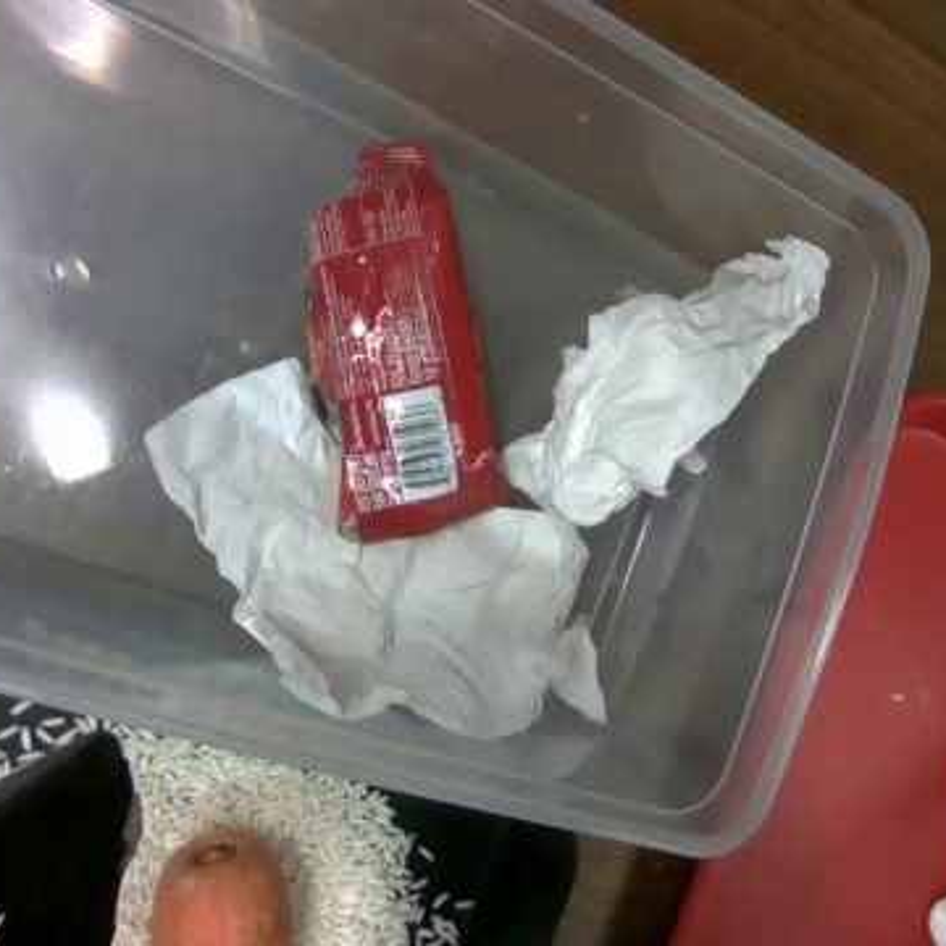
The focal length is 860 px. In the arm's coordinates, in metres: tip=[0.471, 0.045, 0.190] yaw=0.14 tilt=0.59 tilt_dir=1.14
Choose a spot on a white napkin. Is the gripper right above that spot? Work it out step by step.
White napkin: pixel (413, 621)
Spot straight below the gripper: (357, 609)
Error right in the image: about 0.017 m
Error up in the image: about -0.005 m
Image right, in the arm's axes = (cos(yaw), sin(yaw)) = (cos(0.14), sin(0.14)) = (0.990, 0.140)
Image up, in the arm's axes = (-sin(yaw), cos(yaw)) = (-0.140, 0.990)
Move = error right * image right + error up * image up = 0.017 * (0.990, 0.140) + (-0.005) * (-0.140, 0.990) = (0.018, -0.003) m
Target = tip + move = (0.471, 0.045) + (0.018, -0.003) = (0.489, 0.042) m
Distance to move = sqrt(0.018^2 + (-0.003)^2) = 0.018 m
Lined up (within 0.02 m)? 0.018 < 0.02, so yes
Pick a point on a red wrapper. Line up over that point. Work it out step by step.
Red wrapper: pixel (390, 327)
Spot straight below the gripper: (357, 609)
Error right in the image: about 0.007 m
Error up in the image: about 0.082 m
Image right, in the arm's axes = (cos(yaw), sin(yaw)) = (cos(0.14), sin(0.14)) = (0.990, 0.140)
Image up, in the arm's axes = (-sin(yaw), cos(yaw)) = (-0.140, 0.990)
Move = error right * image right + error up * image up = 0.007 * (0.990, 0.140) + 0.082 * (-0.140, 0.990) = (-0.005, 0.082) m
Target = tip + move = (0.471, 0.045) + (-0.005, 0.082) = (0.466, 0.127) m
Distance to move = sqrt((-0.005)^2 + 0.082^2) = 0.082 m
Lined up to begin with (within 0.02 m)? 0.082 >= 0.02, so no
